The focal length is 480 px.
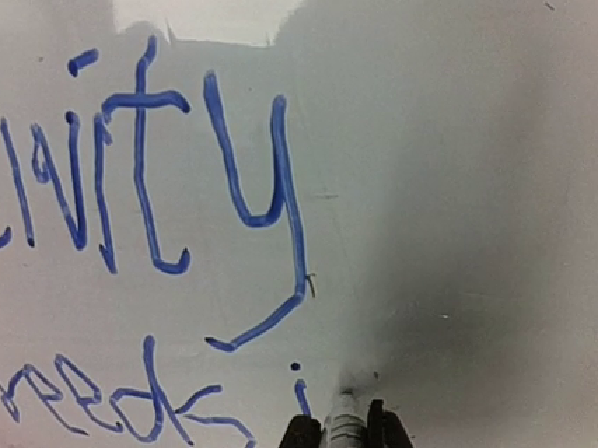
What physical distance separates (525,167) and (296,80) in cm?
5.9

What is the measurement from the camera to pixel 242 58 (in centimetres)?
10.5

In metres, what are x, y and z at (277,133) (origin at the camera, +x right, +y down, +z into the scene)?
(-0.005, -0.021, 0.112)

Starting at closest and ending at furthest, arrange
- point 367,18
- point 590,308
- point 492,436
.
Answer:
1. point 367,18
2. point 590,308
3. point 492,436

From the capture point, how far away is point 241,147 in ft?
0.377

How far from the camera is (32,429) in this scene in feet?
0.605

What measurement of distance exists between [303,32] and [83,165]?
69 mm

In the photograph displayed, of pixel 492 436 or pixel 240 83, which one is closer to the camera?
pixel 240 83

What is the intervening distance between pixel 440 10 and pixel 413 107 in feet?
0.075

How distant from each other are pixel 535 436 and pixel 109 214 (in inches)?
6.19

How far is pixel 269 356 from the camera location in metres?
0.142

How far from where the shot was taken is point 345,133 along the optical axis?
0.361 ft

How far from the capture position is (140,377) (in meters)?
0.155

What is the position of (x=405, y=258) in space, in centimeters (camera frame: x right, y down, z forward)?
(2.7, 0.9, 12.2)

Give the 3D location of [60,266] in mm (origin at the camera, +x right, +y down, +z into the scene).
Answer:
(-75, 14, 139)

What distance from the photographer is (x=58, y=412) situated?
0.572ft

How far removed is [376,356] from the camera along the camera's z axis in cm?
13.7

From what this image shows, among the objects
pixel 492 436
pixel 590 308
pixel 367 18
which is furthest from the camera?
pixel 492 436

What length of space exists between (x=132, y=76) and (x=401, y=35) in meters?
0.065

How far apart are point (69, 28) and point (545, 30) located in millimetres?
115

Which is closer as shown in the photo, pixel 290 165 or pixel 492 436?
pixel 290 165

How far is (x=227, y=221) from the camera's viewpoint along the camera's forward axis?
0.124m

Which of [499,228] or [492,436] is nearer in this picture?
[499,228]
